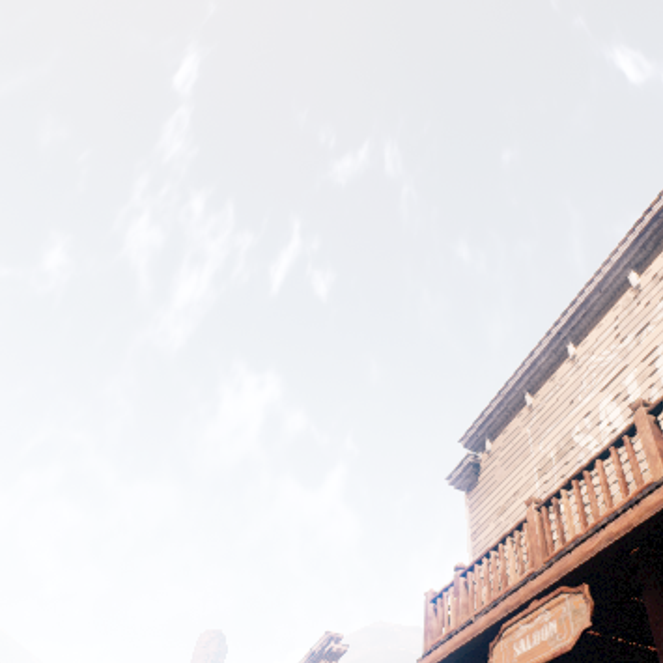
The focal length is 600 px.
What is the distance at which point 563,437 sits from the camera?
12816mm

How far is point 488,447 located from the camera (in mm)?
15829

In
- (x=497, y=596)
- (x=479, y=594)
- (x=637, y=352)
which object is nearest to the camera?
(x=497, y=596)

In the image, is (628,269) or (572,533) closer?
(572,533)

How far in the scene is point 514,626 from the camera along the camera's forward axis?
635 centimetres

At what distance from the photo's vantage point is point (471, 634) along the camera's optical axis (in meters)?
7.12

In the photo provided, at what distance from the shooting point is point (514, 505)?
1368cm

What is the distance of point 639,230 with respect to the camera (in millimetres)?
12428

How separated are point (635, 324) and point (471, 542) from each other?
21.9ft

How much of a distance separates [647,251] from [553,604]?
28.3ft

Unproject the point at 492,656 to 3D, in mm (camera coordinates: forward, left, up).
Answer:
(6526, -1864, -3795)

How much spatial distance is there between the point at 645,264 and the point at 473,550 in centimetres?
761

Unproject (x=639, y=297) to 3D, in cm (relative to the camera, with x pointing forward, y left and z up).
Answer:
(1214, -589, 50)

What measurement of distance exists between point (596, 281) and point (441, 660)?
8.79m

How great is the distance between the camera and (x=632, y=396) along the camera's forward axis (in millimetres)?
11206

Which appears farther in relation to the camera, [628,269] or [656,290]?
[628,269]

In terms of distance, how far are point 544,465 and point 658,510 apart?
840 cm

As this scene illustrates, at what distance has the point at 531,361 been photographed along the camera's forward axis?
14.7m

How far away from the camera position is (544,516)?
689 cm

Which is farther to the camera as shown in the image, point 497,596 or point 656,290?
point 656,290

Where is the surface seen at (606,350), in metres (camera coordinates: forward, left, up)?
(12.56, -5.52, -0.52)

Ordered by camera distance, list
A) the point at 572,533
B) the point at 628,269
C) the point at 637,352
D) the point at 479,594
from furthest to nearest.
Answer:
the point at 628,269, the point at 637,352, the point at 479,594, the point at 572,533

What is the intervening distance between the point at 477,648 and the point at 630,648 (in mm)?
1862
